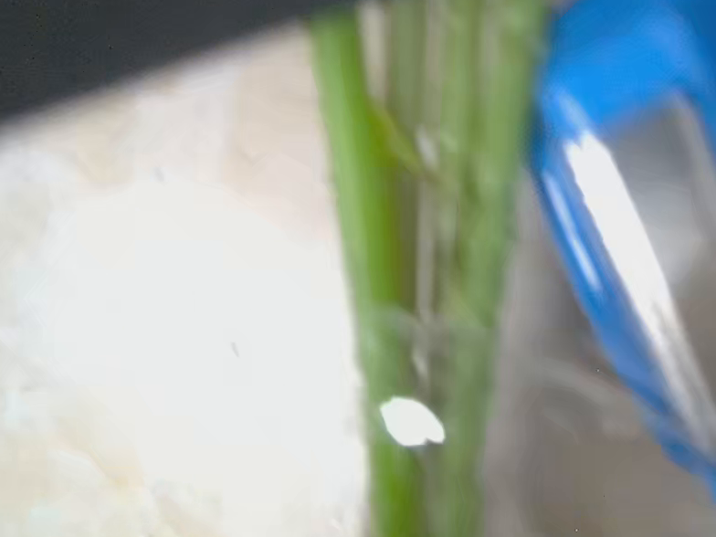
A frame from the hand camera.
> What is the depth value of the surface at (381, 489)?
8.9 cm
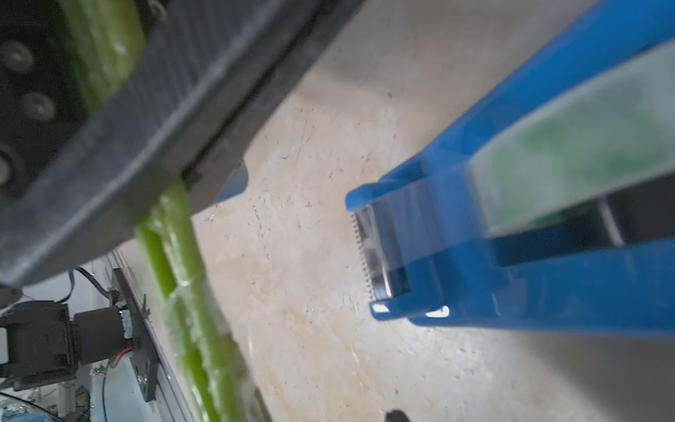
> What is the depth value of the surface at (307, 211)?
18.4 cm
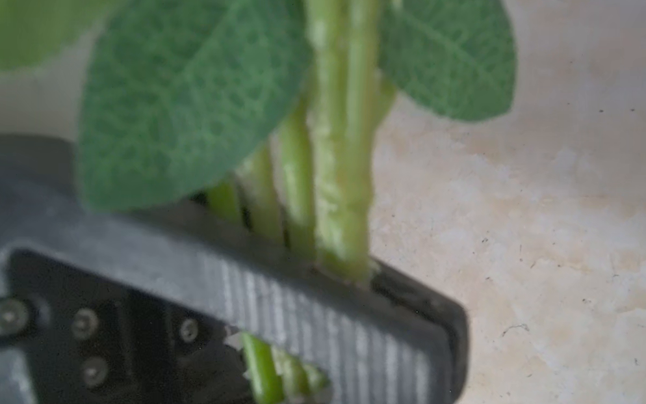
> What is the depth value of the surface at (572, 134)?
27.6 cm
